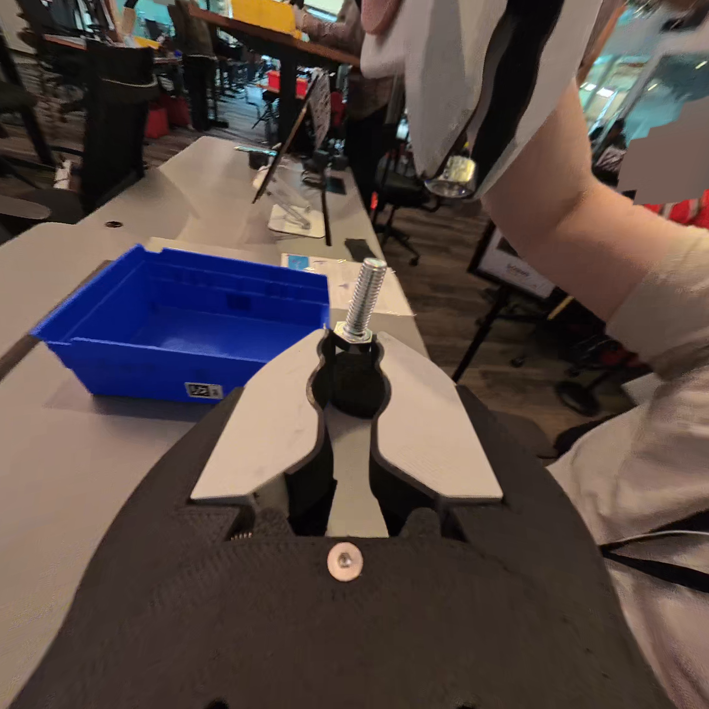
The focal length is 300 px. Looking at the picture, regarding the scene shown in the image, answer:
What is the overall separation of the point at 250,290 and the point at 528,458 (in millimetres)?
483

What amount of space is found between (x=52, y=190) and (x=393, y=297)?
143.9 cm

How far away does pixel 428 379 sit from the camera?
97 mm

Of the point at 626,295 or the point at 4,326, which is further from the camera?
the point at 4,326

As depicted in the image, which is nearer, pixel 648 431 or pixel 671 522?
pixel 671 522

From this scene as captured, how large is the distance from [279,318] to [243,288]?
76mm

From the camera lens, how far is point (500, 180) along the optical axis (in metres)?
0.284

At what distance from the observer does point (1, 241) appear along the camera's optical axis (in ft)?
2.874

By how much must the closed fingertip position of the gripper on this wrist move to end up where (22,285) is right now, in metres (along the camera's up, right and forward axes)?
(0.098, -0.515, 0.317)

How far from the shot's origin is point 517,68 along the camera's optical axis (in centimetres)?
10.0

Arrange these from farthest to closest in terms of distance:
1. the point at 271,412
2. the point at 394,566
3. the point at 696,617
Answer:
the point at 696,617 > the point at 271,412 > the point at 394,566

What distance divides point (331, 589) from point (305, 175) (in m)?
1.591

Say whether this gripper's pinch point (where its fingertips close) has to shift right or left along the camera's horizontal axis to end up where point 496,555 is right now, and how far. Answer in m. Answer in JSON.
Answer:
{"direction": "right", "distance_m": 0.026}

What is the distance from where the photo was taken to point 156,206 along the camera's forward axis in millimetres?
829

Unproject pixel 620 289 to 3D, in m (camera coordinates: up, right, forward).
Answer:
(0.066, 0.270, 0.302)

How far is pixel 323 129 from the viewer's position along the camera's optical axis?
8.410 feet

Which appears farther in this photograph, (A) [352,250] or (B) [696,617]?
(A) [352,250]

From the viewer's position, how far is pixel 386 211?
135.19 inches

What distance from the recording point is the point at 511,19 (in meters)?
0.103

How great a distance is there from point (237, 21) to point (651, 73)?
6.853 meters

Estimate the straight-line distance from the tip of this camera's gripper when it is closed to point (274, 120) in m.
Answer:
4.941

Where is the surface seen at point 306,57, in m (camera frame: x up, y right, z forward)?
(1.394, -0.224, 1.396)

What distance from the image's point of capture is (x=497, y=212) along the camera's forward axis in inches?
12.49

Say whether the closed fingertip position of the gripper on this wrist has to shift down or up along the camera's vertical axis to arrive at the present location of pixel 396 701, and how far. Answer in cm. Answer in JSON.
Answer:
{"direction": "down", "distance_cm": 5.2}

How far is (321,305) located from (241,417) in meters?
0.437

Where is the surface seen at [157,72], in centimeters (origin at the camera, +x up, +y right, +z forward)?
(316.9, -220.7, 333.9)

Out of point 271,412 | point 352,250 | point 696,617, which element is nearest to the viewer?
point 271,412
